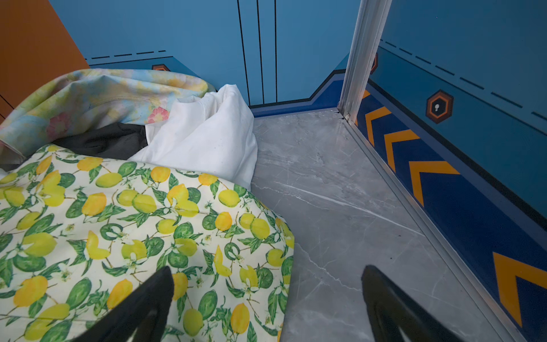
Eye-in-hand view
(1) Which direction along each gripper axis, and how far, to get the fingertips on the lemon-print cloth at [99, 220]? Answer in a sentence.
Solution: The fingertips will meet the lemon-print cloth at [99, 220] after a gripper-frame move of 169 mm left, 47 mm down and 91 mm forward.
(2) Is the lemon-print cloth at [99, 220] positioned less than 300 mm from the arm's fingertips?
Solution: Yes
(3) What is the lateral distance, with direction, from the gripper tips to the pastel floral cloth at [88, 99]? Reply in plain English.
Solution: 299 mm left to line up with the pastel floral cloth at [88, 99].
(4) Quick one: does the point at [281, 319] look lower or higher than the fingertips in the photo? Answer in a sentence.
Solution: The point at [281, 319] is lower in the photo.
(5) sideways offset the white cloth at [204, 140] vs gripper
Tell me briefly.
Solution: About 84 mm left.
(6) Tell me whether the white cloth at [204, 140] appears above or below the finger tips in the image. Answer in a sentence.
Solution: In the image, the white cloth at [204, 140] is above the finger tips.
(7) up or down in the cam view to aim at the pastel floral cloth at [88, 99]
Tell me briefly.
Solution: Up from the camera's view.
